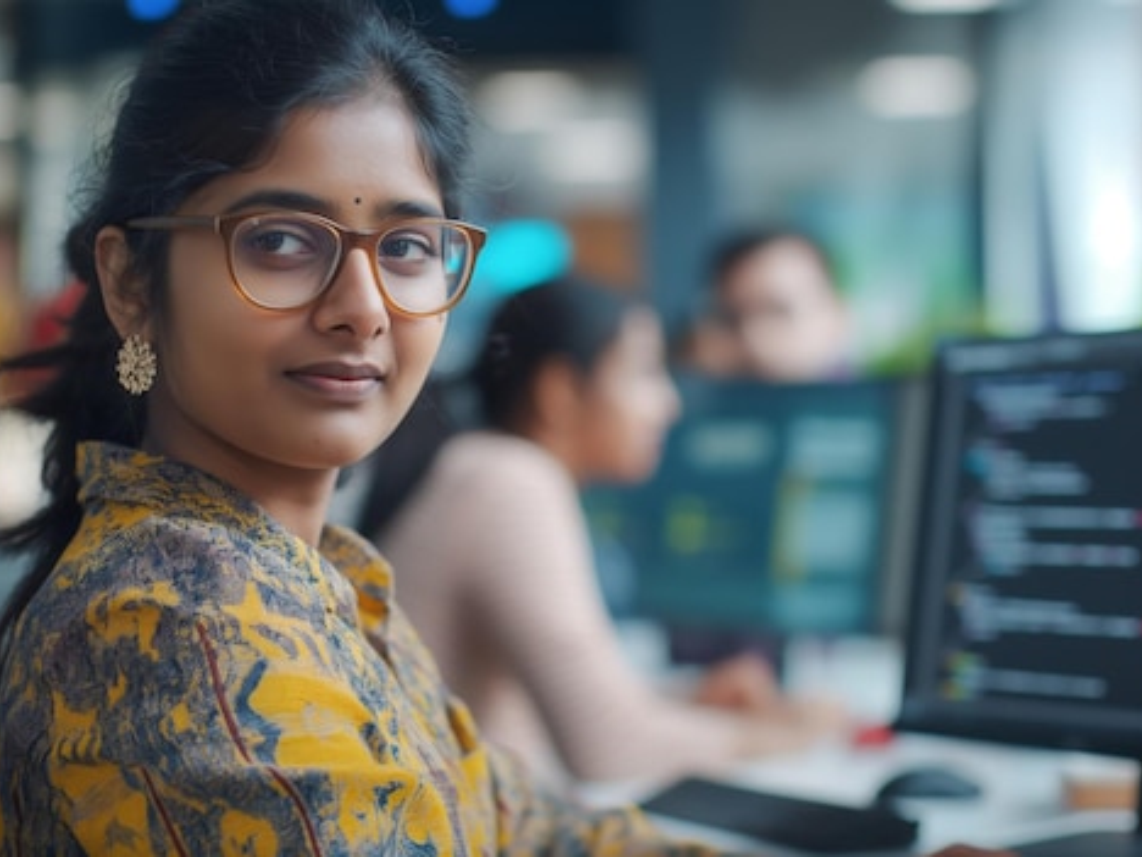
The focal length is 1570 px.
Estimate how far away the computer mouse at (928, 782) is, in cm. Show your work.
Edges: (876, 794), (981, 788)
Actual size ≈ 12.0 cm
Size in pixels = √((981 − 876)² + (794 − 788)²) = 105 px
Distance from the camera = focal length × actual size / size in pixels = 1570 × 12.0 / 105 = 179.4 cm
